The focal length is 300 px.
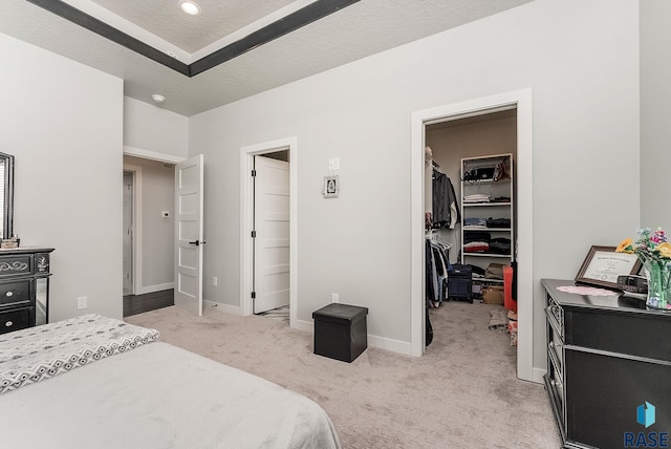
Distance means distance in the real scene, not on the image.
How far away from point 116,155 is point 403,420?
3.63 m

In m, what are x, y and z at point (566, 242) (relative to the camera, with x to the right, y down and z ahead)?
(1.57, 0.12, 2.07)

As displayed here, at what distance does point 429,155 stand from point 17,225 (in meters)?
4.46

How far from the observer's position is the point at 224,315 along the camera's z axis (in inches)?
149

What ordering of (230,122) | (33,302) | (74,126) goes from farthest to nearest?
(230,122), (74,126), (33,302)

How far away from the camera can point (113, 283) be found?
3219mm

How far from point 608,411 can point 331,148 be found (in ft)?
8.79

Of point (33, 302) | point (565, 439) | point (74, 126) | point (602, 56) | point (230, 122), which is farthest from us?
point (230, 122)

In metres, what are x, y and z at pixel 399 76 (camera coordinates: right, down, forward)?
(0.57, -1.32, 2.69)

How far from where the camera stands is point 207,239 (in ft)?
13.7

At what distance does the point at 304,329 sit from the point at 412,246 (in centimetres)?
149

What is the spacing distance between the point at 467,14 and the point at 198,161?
321cm

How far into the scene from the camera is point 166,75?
3.16m

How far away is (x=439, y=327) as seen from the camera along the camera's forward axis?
3297mm

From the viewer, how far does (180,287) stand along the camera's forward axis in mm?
4156

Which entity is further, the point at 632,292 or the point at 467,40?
the point at 467,40

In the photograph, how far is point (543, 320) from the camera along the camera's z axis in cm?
215

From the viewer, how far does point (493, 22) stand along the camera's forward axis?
7.54ft

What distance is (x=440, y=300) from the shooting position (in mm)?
4059

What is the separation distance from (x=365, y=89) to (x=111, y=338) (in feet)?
8.76

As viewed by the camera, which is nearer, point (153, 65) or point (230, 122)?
point (153, 65)

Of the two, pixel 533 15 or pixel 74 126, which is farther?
pixel 74 126

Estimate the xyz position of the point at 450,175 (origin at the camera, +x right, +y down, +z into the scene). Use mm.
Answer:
(1928, -819, 5098)
